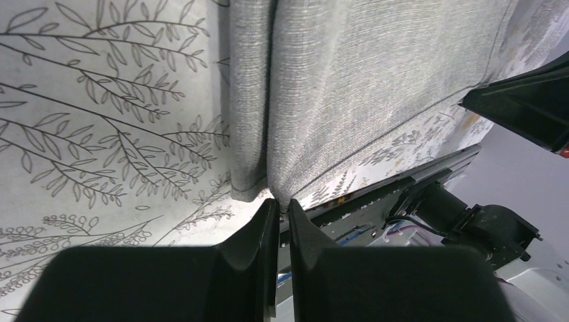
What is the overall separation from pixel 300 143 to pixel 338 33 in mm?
58

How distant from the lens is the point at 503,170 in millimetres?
659

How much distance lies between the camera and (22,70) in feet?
0.222

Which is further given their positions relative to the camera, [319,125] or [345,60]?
[319,125]

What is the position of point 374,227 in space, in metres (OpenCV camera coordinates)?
(0.125, 0.090, 0.409)

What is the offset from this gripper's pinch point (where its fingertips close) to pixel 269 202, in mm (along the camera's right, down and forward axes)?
(-5, -1, -18)

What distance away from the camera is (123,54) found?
80 millimetres

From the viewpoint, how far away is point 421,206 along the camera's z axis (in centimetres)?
45.7

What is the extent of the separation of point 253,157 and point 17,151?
84mm

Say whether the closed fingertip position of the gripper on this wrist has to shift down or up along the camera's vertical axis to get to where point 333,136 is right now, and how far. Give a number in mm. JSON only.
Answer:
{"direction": "up", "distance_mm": 36}

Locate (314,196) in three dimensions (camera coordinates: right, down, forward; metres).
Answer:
(0.022, 0.025, 0.224)

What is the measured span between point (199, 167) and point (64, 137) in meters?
0.051

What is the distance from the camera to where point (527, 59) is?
0.419m

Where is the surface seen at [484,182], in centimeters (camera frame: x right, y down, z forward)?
(48.1, 4.5, 69.0)

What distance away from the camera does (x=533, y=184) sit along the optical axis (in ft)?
2.040

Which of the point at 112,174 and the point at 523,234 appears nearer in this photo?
the point at 112,174

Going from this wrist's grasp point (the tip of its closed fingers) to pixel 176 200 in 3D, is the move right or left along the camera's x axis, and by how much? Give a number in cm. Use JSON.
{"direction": "left", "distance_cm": 4.7}

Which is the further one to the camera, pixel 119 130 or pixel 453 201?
pixel 453 201

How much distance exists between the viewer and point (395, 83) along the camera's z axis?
0.639 ft

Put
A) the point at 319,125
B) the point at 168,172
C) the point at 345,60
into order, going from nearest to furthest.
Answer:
1. the point at 168,172
2. the point at 345,60
3. the point at 319,125

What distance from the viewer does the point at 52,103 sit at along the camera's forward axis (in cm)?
7.6

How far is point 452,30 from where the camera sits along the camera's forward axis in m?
0.203

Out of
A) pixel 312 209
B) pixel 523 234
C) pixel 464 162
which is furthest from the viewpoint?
pixel 464 162

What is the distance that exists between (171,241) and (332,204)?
0.164 m

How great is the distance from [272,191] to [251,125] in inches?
2.08

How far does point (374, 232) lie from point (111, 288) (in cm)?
43.9

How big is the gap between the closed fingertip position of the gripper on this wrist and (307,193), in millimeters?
65
